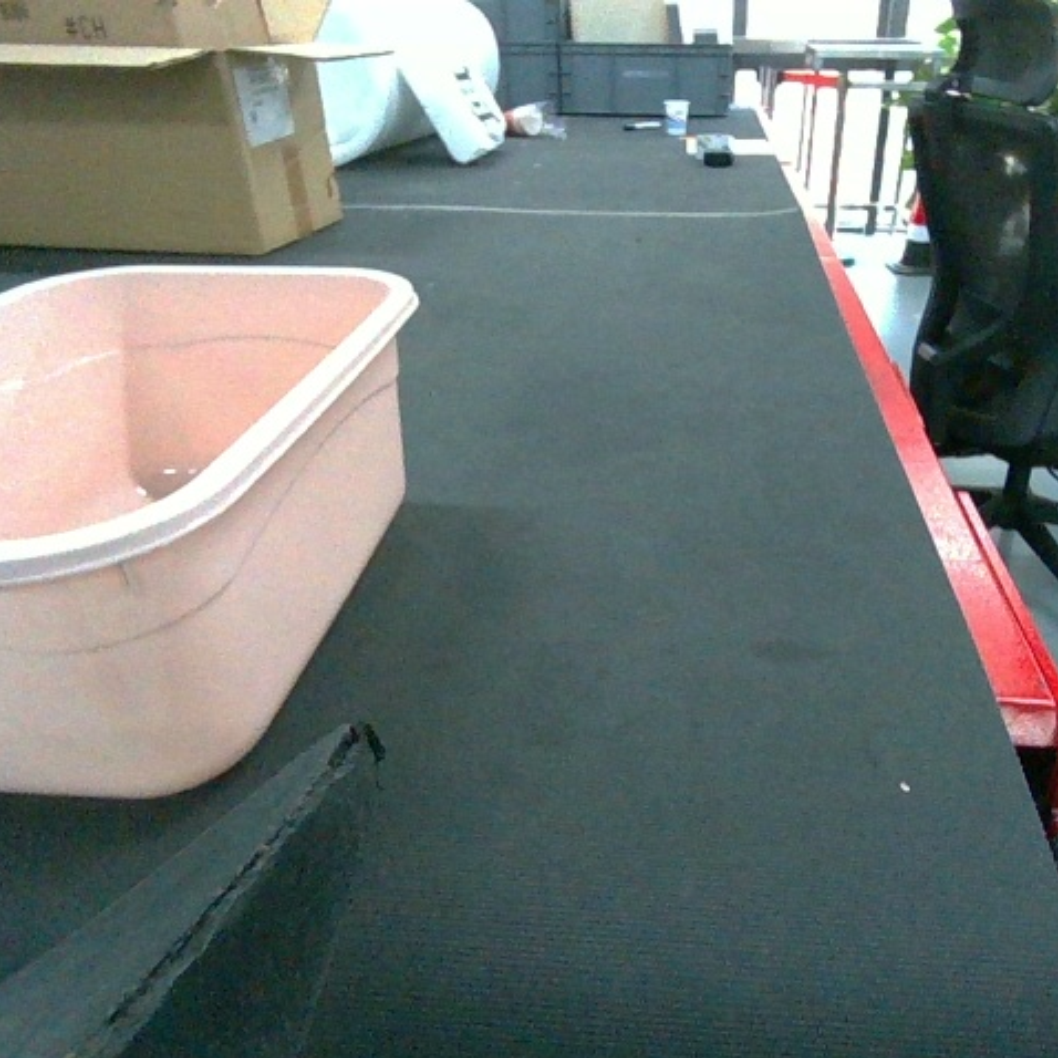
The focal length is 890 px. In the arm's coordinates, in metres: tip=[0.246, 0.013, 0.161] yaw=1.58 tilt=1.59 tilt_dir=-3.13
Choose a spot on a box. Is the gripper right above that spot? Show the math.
Box: pixel (147, 534)
Going straight down, the gripper lands: below the picture
Error right in the picture ≈ -0.168 m
Error up in the picture ≈ 0.165 m
Picture right, in the arm's axes = (cos(yaw), sin(yaw)) = (cos(1.58), sin(1.58)) = (-0.009, 1.000)
Picture up, in the arm's axes = (-sin(yaw), cos(yaw)) = (-1.000, -0.009)
Move = error right · picture right + error up · picture up = -0.168 · (-0.009, 1.000) + 0.165 · (-1.000, -0.009) = (-0.163, -0.169) m
New position = tip + move = (0.246, 0.013) + (-0.163, -0.169) = (0.083, -0.156) m
Length of the move = √((-0.163)² + (-0.169)²) = 0.235 m
Lined up (within 0.02 m)? 0.235 ≥ 0.02, so no
